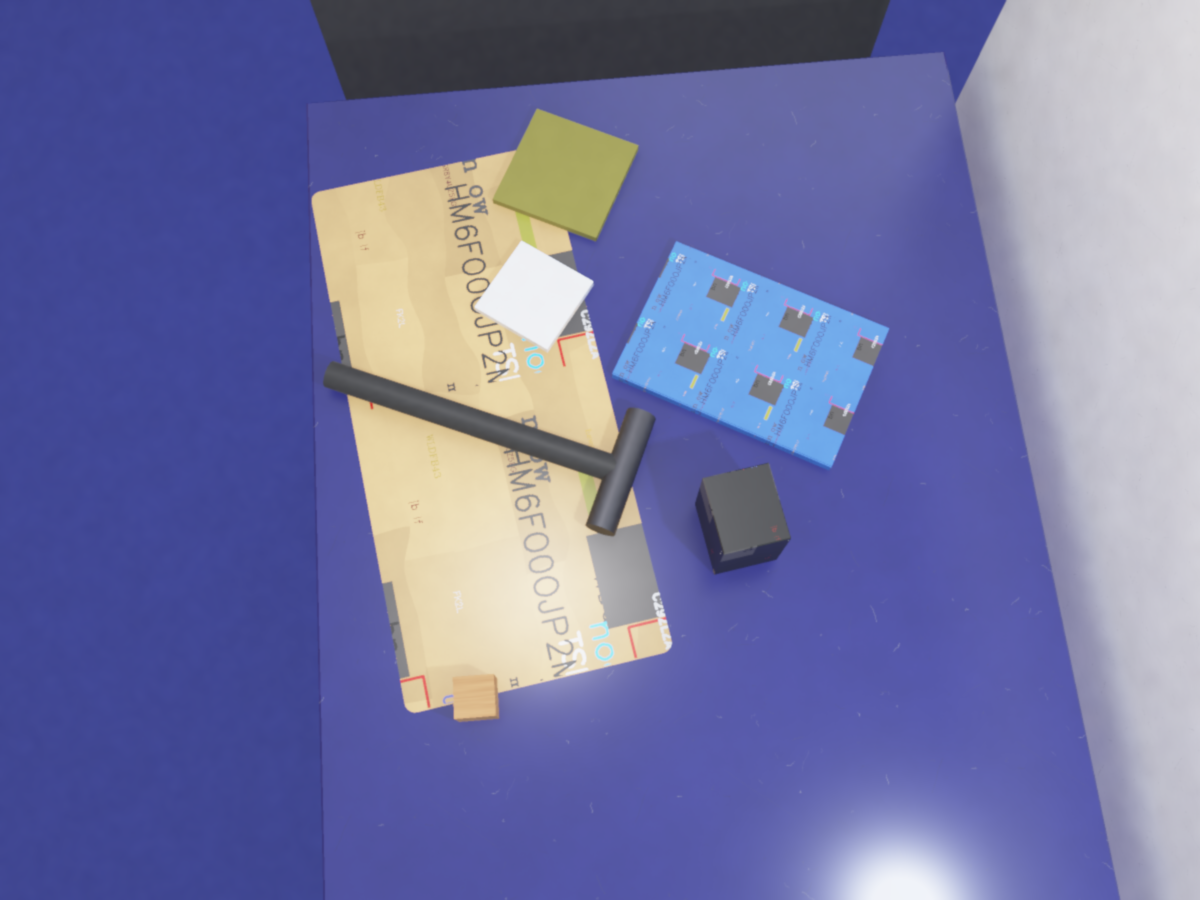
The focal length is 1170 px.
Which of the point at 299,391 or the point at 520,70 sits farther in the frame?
the point at 299,391

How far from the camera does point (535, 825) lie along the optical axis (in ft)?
3.083

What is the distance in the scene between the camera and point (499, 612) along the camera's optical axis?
990 millimetres

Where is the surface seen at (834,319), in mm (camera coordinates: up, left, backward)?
(117, -211, -1056)

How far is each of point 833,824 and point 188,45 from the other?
1840 mm

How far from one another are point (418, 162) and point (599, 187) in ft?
0.575

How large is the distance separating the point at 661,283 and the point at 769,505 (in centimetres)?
25.1

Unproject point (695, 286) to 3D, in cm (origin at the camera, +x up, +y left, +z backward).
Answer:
(14.8, -8.7, -106.5)

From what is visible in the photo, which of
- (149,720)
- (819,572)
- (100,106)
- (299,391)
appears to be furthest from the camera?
(100,106)

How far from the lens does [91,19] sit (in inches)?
84.81

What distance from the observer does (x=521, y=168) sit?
1104 millimetres

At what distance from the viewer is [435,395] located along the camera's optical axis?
102.5cm

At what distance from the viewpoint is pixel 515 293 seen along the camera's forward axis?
106.6cm

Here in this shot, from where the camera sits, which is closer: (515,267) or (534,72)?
(515,267)

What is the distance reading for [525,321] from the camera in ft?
3.472

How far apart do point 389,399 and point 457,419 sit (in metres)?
0.063

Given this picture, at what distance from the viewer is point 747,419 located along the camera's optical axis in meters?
1.028
